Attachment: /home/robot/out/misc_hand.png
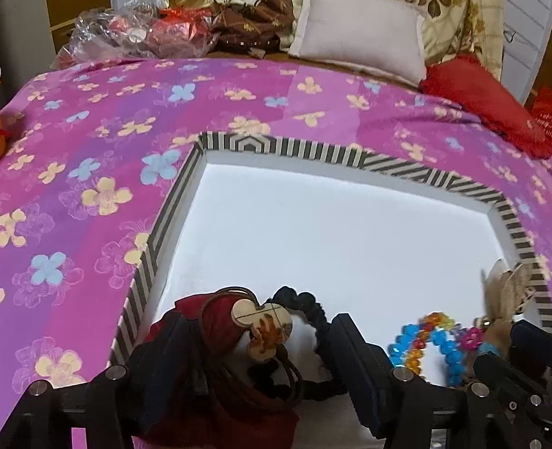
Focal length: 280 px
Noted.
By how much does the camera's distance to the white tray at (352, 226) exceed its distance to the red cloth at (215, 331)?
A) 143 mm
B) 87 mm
B)

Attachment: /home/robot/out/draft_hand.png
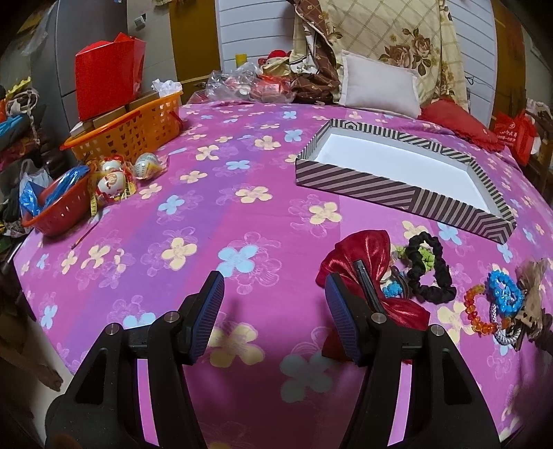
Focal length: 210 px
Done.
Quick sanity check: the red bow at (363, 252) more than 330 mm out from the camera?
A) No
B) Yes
A)

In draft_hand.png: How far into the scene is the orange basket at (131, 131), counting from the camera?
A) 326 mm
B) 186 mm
A)

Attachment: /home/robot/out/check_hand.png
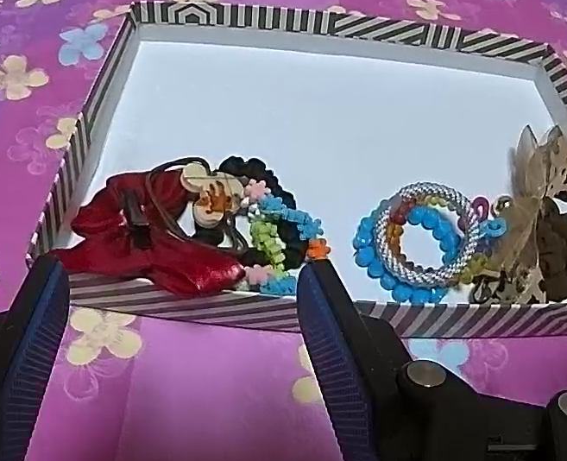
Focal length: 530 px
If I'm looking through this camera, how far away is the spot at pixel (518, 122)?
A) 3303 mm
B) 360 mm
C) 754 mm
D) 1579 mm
B)

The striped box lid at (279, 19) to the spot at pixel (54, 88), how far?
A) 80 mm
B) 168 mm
B)

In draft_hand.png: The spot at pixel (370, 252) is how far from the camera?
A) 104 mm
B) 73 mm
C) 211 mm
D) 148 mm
D)

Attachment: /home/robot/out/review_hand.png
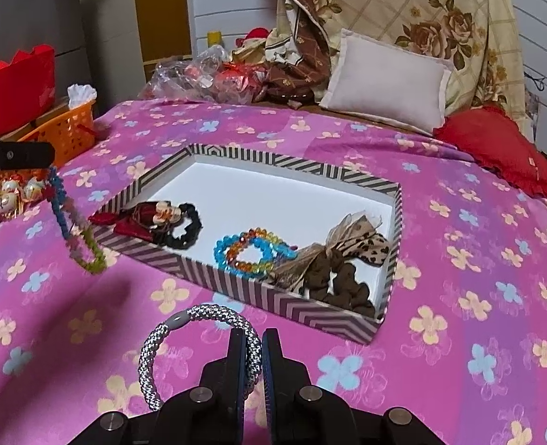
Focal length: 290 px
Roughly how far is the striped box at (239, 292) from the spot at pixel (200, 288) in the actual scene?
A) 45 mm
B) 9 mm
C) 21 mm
A)

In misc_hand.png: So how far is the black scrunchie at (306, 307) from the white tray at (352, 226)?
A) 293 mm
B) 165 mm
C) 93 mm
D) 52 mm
C)

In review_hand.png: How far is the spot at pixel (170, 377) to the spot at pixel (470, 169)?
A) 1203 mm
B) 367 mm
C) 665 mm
C)

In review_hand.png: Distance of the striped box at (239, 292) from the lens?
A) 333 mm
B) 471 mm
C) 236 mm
C)

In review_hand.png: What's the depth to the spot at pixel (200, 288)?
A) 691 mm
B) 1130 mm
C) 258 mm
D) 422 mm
C)

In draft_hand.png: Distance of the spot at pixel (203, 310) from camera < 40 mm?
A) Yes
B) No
B)

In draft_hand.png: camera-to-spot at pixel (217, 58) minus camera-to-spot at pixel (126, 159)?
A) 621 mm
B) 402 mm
A)

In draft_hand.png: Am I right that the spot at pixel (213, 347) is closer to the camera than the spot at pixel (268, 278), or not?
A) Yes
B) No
A)

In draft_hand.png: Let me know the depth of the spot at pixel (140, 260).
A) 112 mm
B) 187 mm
B)

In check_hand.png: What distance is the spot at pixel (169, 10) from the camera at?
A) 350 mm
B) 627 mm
A)

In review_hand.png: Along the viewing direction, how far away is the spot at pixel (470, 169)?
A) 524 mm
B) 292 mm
A)

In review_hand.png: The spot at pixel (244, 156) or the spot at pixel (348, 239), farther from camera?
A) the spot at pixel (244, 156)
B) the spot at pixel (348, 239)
A)

